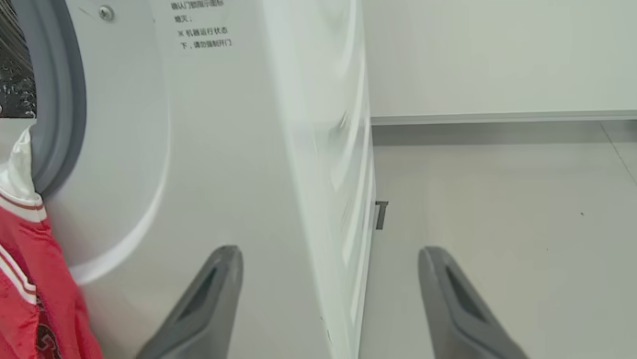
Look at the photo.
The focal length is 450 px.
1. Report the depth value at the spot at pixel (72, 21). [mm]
233
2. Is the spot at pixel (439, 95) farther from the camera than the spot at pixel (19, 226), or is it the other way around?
spot at pixel (439, 95)
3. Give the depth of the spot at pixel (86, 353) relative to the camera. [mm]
322
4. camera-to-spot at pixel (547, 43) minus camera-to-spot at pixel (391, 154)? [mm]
-125
